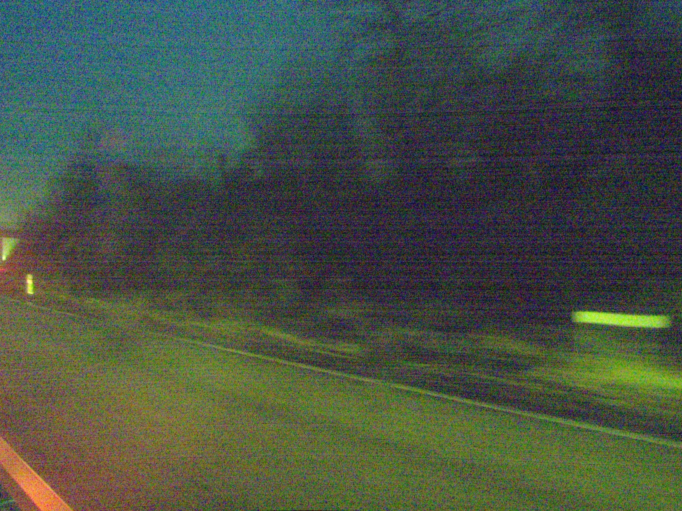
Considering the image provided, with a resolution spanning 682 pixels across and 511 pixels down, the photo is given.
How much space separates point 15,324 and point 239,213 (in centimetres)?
750

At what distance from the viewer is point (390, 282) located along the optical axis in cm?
1124

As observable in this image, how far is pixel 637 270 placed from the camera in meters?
8.41

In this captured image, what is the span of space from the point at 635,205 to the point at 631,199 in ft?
0.49

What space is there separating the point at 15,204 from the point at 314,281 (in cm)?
4256

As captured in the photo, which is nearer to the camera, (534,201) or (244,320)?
(534,201)

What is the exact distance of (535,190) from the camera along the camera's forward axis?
366 inches

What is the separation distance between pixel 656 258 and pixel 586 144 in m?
3.17

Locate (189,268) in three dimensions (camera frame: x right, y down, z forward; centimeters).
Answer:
(-603, 49, 1653)

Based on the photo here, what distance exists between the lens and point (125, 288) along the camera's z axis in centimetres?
2074

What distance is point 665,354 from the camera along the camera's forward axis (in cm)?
716

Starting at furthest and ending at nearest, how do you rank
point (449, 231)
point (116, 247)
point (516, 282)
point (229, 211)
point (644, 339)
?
point (116, 247)
point (229, 211)
point (449, 231)
point (516, 282)
point (644, 339)

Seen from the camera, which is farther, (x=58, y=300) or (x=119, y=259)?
(x=119, y=259)

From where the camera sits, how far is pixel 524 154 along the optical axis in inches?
418

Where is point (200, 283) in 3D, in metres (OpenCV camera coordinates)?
(-5.62, 1.10, 16.54)

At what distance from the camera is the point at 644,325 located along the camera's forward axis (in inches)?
305

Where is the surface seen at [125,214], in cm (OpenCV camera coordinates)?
(-1113, -207, 2120)

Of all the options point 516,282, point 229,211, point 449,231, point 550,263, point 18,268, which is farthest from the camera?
point 18,268

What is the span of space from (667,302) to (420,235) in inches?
221

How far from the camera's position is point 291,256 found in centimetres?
1399

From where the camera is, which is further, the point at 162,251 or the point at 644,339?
the point at 162,251

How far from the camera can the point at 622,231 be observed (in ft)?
28.4

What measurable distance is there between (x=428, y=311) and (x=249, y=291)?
6.02 m
